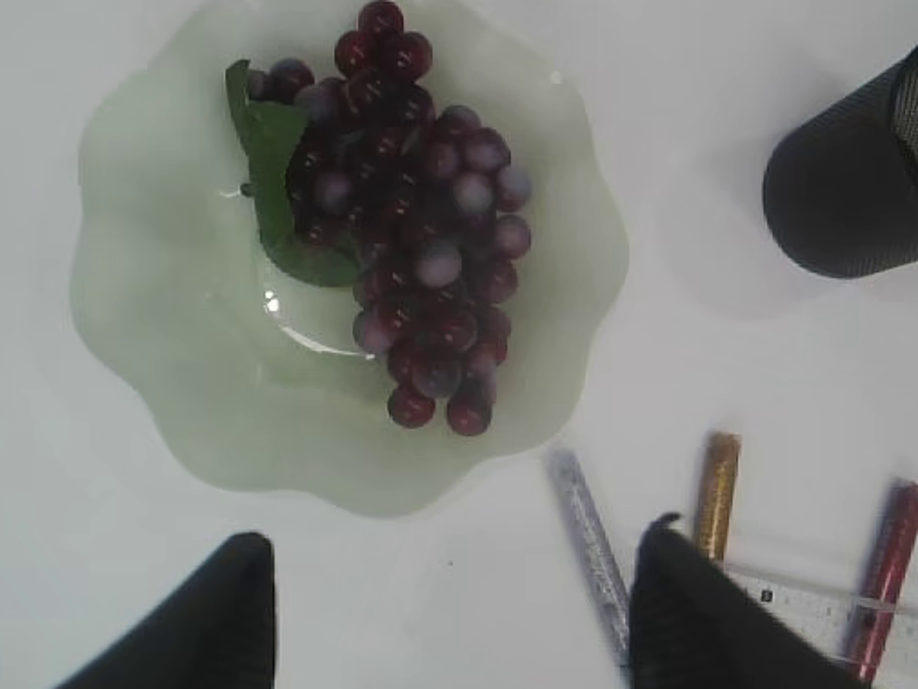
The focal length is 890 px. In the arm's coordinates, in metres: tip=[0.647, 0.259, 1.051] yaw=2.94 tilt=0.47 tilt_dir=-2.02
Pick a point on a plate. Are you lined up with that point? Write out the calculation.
Plate: pixel (259, 388)
Where the gripper would land: (373, 490)
Error right in the image ~ -0.048 m
Error up in the image ~ 0.041 m
Image right, in the arm's axes = (cos(yaw), sin(yaw)) = (cos(2.94), sin(2.94)) = (-0.980, 0.200)
Image up, in the arm's axes = (-sin(yaw), cos(yaw)) = (-0.200, -0.980)
Move = error right * image right + error up * image up = -0.048 * (-0.980, 0.200) + 0.041 * (-0.200, -0.980) = (0.039, -0.050) m
Goal = tip + move = (0.647, 0.259) + (0.039, -0.050) = (0.686, 0.209) m
Length of the move = sqrt(0.039**2 + (-0.050)**2) = 0.063 m
Lined up (within 0.02 m)? 0.063 >= 0.02, so no
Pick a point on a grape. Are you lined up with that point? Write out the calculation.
Grape: pixel (408, 406)
Where the gripper would land: (373, 490)
Error right in the image ~ 0.012 m
Error up in the image ~ 0.032 m
Image right, in the arm's axes = (cos(yaw), sin(yaw)) = (cos(2.94), sin(2.94)) = (-0.980, 0.200)
Image up, in the arm's axes = (-sin(yaw), cos(yaw)) = (-0.200, -0.980)
Move = error right * image right + error up * image up = 0.012 * (-0.980, 0.200) + 0.032 * (-0.200, -0.980) = (-0.018, -0.029) m
Goal = tip + move = (0.647, 0.259) + (-0.018, -0.029) = (0.629, 0.230) m
Length of the move = sqrt((-0.018)**2 + (-0.029)**2) = 0.034 m
Lined up (within 0.02 m)? 0.034 >= 0.02, so no
